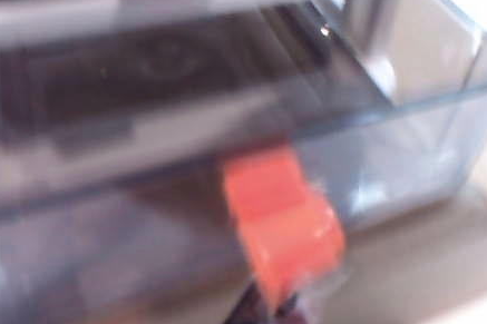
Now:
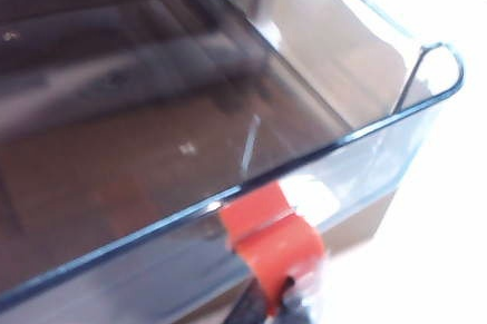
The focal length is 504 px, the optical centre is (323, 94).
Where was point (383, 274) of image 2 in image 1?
out of view
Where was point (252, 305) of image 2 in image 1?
on the gripper
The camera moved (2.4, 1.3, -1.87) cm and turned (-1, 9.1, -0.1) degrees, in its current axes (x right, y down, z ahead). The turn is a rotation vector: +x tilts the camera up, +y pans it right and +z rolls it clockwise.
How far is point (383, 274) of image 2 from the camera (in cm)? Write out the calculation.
In image 1: out of view, so can't triangulate
Depth by eye ≈ 23.6 cm
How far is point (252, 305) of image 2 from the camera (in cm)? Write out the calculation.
In image 1: it moves with the camera, so can't triangulate
Depth by eye ≈ 8.6 cm
